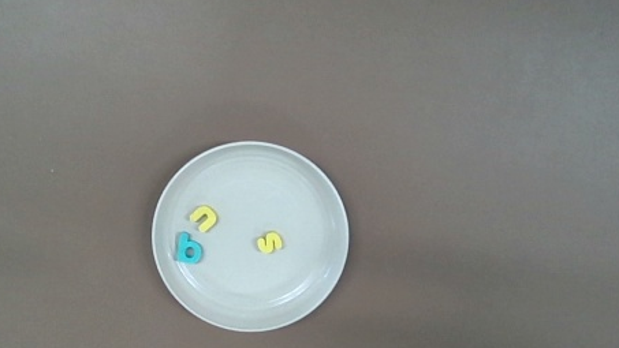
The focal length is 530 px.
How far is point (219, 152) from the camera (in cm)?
51.9
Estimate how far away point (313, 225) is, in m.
0.54
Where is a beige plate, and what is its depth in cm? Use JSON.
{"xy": [258, 295], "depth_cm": 56.8}
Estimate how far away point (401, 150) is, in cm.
53.2
